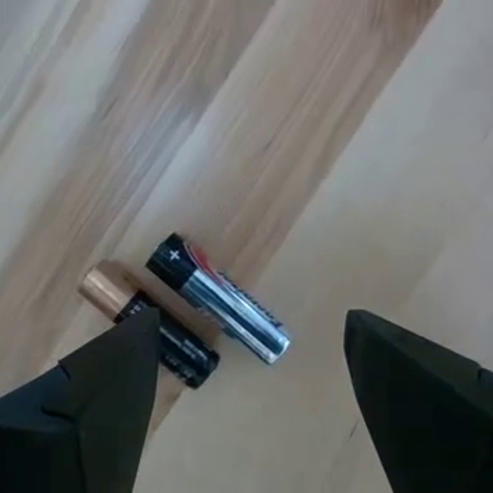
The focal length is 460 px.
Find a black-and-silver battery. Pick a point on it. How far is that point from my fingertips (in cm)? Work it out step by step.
Where the fingertips would meet: pixel (254, 335), depth ≈ 11.0 cm
Black-and-silver battery: pixel (181, 266), depth ≈ 13.7 cm
Forward = object depth - fingertip depth = 13.7 - 11.0 = 2.7 cm
Right of the fingertips ≈ -1.9 cm
Down from the fingertips ≈ -1.6 cm
Total distance = √(forward² + right² + down²) = √(2.7² + (-1.9)² + (-1.6)²) = 3.7 cm
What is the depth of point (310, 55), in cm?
13.7
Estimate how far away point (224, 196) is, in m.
0.144
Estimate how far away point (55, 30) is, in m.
0.141
